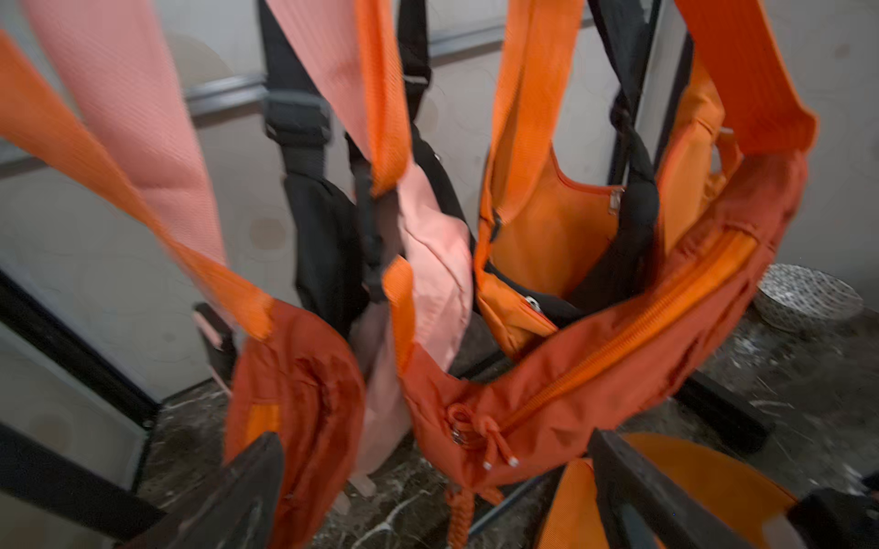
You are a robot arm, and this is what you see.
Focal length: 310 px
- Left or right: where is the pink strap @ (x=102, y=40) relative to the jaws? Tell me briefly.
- It's left for the pink strap @ (x=102, y=40).
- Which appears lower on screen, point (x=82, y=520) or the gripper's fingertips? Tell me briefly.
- In the image, point (x=82, y=520) appears lower than the gripper's fingertips.
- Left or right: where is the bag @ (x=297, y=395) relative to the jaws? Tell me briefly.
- It's left for the bag @ (x=297, y=395).
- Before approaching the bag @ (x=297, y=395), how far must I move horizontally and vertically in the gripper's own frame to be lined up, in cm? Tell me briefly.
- Go 8.7 centimetres left and 6.3 centimetres down.
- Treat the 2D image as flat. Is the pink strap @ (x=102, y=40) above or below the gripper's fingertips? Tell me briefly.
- In the 2D image, the pink strap @ (x=102, y=40) is above the gripper's fingertips.
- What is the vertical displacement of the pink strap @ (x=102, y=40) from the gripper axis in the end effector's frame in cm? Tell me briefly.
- I'd say 11.1 centimetres up.
